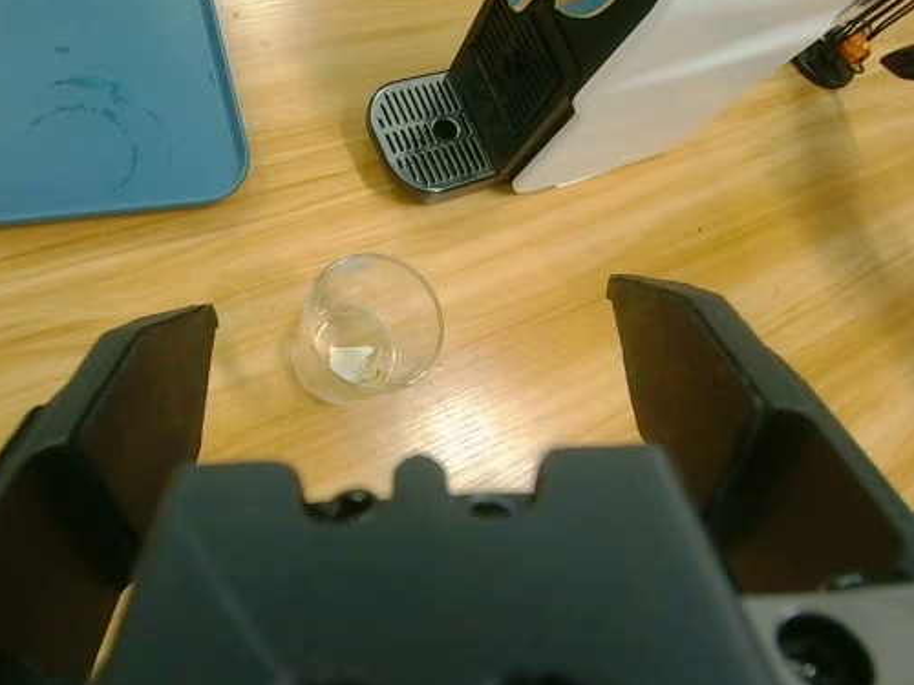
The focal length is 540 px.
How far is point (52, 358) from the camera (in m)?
0.293
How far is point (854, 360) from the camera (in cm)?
48.8
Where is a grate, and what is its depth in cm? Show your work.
Location: (421, 128)
Edge pixels: (401, 81), (449, 189)
Apparent size = sqrt((449 - 401)^2 + (189 - 81)^2) = 118 px
Actual size: about 8.2 cm
Distance = focal length * actual size / apparent size = 540 * 8.2 / 118 = 37.5 cm
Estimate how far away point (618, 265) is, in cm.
42.9
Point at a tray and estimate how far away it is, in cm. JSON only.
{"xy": [75, 94], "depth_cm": 32.6}
